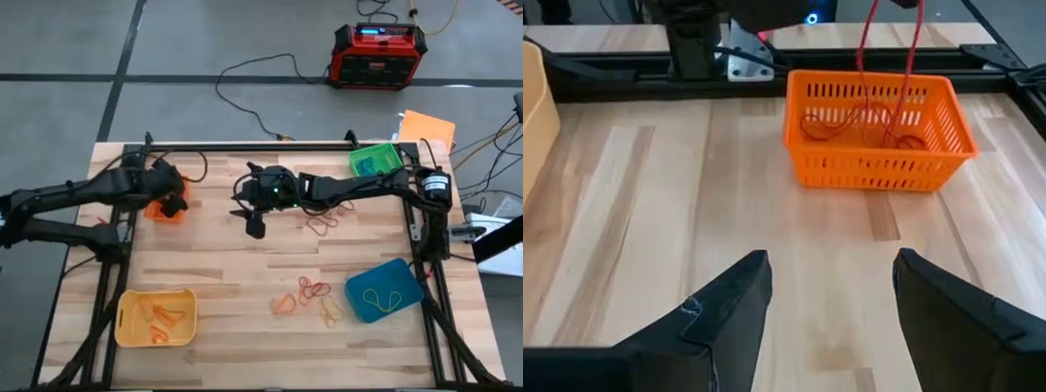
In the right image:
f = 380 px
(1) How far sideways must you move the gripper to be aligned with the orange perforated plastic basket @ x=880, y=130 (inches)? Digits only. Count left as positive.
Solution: -2.7
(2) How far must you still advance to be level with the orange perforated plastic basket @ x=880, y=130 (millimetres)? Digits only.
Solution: 295
